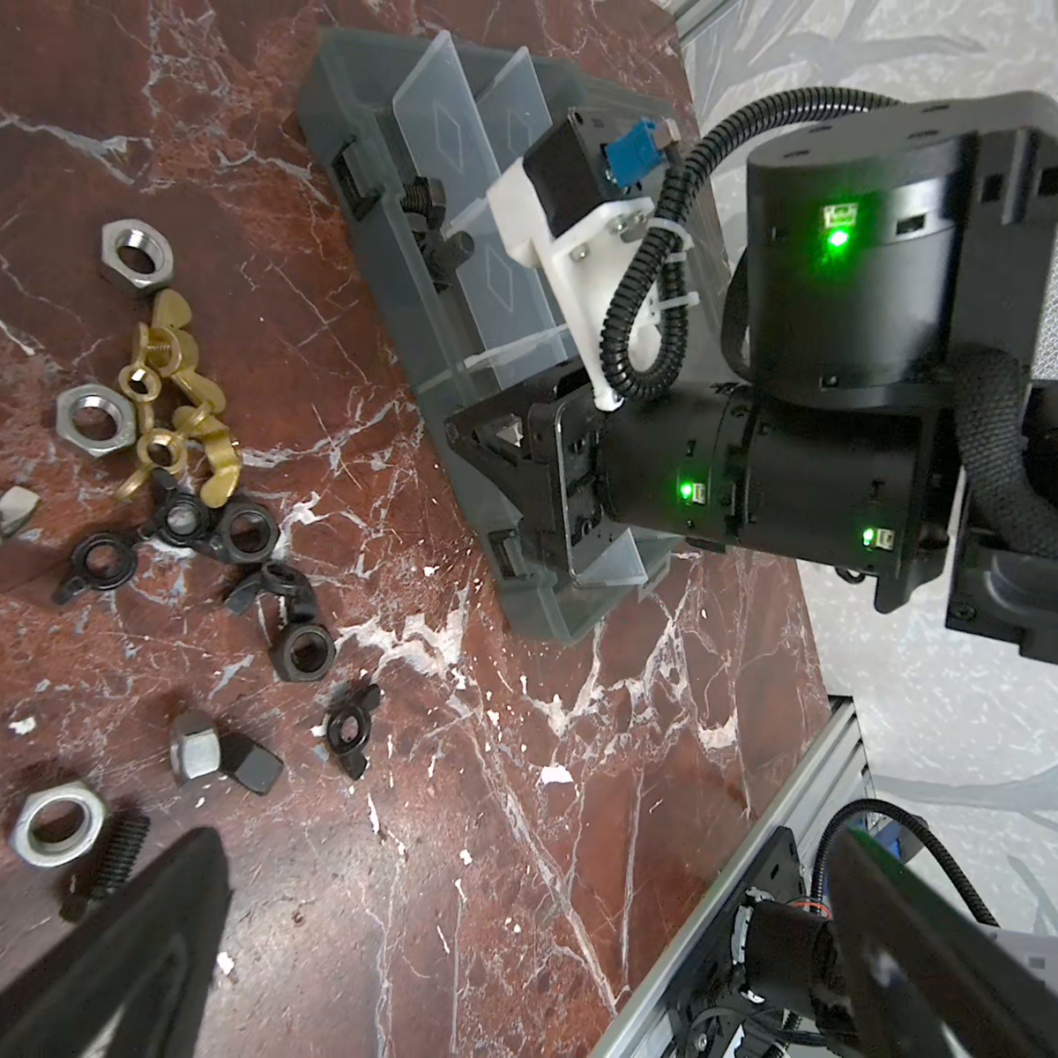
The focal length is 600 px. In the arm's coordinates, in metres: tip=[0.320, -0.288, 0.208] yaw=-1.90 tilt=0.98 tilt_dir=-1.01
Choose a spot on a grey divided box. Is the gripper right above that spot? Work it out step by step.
Grey divided box: pixel (440, 108)
Spot straight below the gripper: (203, 763)
Gap right in the image ≈ 0.070 m
Gap up in the image ≈ 0.296 m
Image right, in the arm's axes = (cos(yaw), sin(yaw)) = (cos(-1.90), sin(-1.90)) = (-0.323, -0.946)
Image up, in the arm's axes = (-sin(yaw), cos(yaw)) = (0.946, -0.323)
Move = gap right * image right + gap up * image up = 0.070 * (-0.323, -0.946) + 0.296 * (0.946, -0.323) = (0.257, -0.162) m
Target = tip + move = (0.320, -0.288) + (0.257, -0.162) = (0.577, -0.450) m
Distance to move = sqrt(0.257^2 + (-0.162)^2) = 0.304 m
Lined up (within 0.02 m)? 0.304 >= 0.02, so no
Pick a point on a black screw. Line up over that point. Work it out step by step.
Black screw: pixel (128, 835)
Spot straight below the gripper: (203, 763)
Gap right in the image ≈ -0.018 m
Gap up in the image ≈ -0.022 m
Image right, in the arm's axes = (cos(yaw), sin(yaw)) = (cos(-1.90), sin(-1.90)) = (-0.323, -0.946)
Image up, in the arm's axes = (-sin(yaw), cos(yaw)) = (0.946, -0.323)
Move = gap right * image right + gap up * image up = -0.018 * (-0.323, -0.946) + (-0.022) * (0.946, -0.323) = (-0.015, 0.024) m
Target = tip + move = (0.320, -0.288) + (-0.015, 0.024) = (0.305, -0.264) m
Distance to move = sqrt((-0.015)^2 + 0.024^2) = 0.028 m
Lined up to begin with (within 0.02 m)? 0.028 >= 0.02, so no
